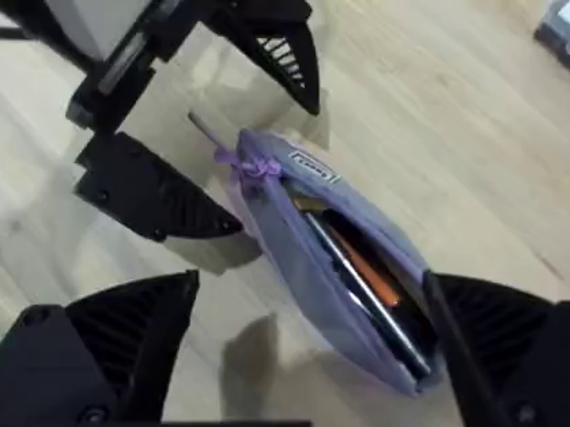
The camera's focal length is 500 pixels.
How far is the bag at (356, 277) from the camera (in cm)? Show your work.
True size ≈ 22.0 cm
Opposite edges: (242, 130), (438, 382)
Size in pixels = √((438 - 242)² + (382 - 130)²) = 319 px
Distance from the camera = focal length · true size / size in pixels = 500 · 22.0 / 319 = 34.5 cm
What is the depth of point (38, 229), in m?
0.416
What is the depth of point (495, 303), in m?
0.151
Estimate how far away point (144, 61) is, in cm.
26.2
